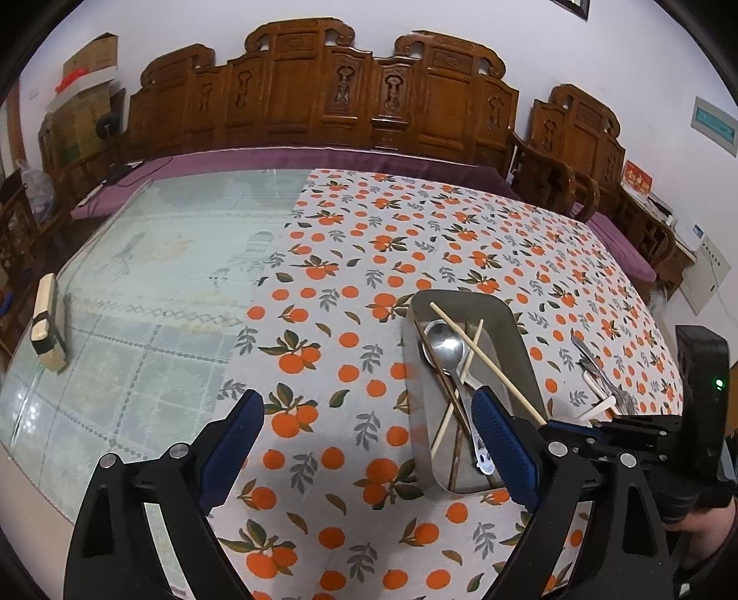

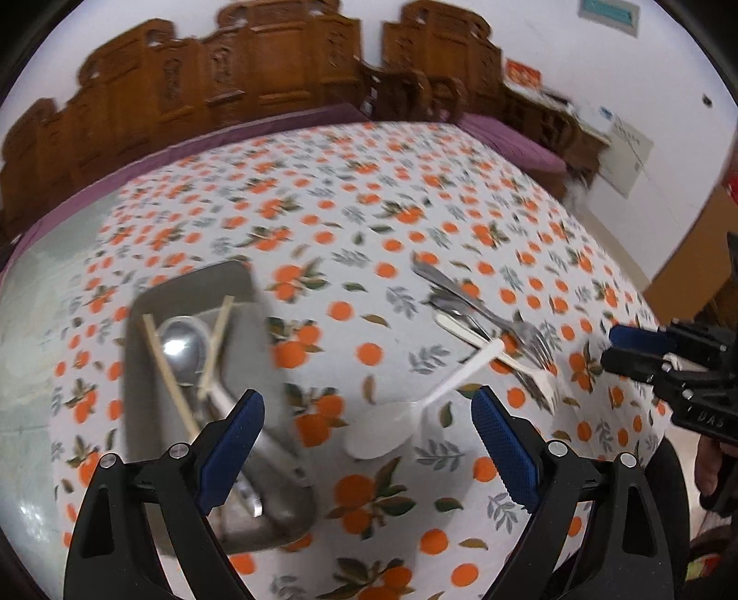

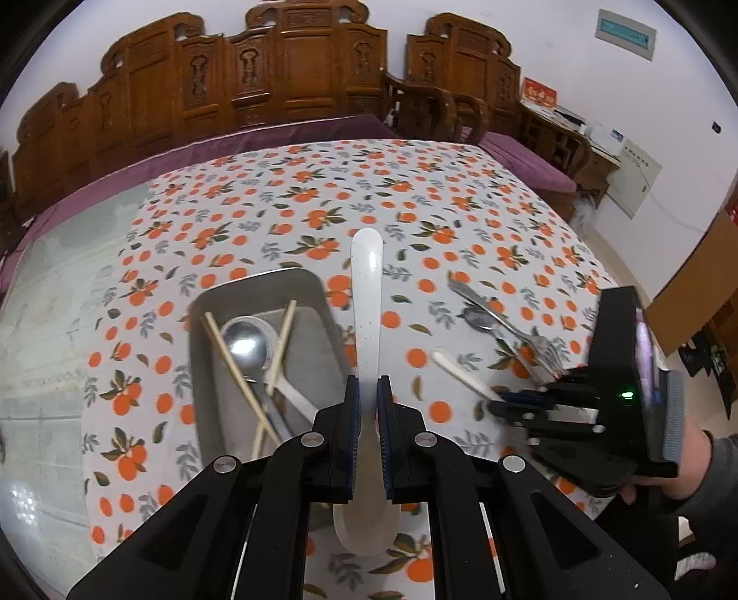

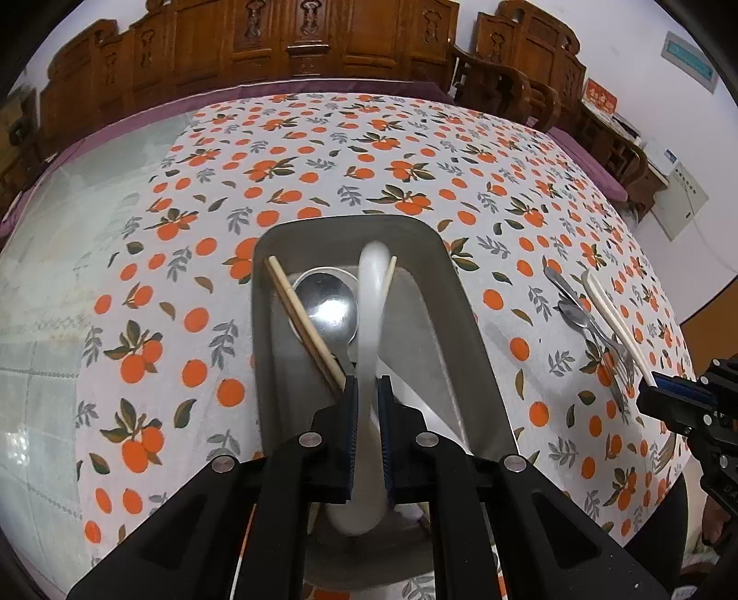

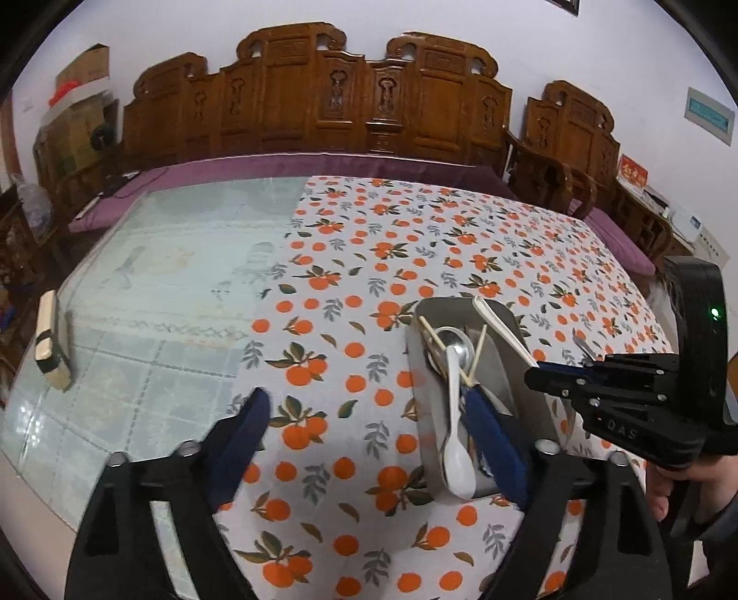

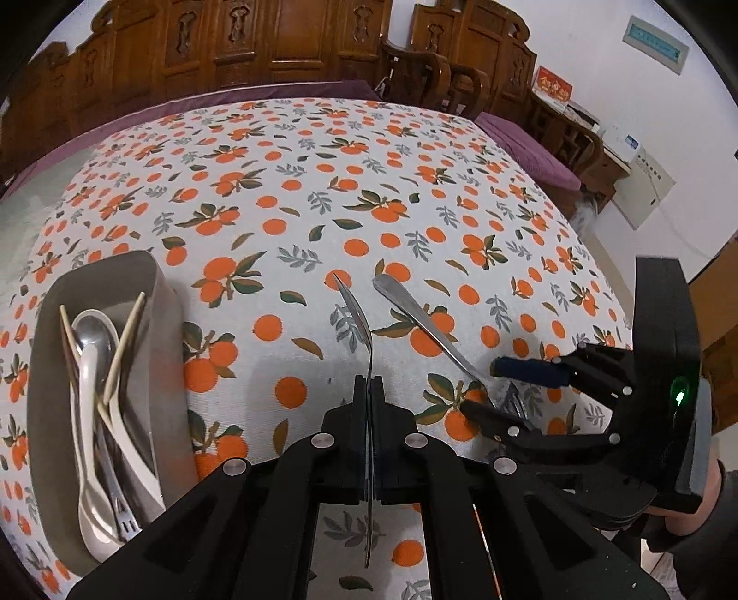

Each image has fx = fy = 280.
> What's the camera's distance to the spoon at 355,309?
0.212 m
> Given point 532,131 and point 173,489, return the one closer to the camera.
point 173,489
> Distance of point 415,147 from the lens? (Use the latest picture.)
0.381 m
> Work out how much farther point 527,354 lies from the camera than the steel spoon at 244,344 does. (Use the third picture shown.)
0.051 m
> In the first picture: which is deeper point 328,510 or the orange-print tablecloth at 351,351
the orange-print tablecloth at 351,351
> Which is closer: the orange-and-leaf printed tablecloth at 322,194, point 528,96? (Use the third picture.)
the orange-and-leaf printed tablecloth at 322,194
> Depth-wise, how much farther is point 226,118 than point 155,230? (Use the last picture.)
0.140 m
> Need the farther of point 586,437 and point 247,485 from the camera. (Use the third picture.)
point 586,437
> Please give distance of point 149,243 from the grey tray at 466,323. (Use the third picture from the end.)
0.293 m
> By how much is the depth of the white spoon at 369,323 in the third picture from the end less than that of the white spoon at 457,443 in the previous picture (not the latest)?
0.097 m
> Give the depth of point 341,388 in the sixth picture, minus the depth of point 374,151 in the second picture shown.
-0.282 m
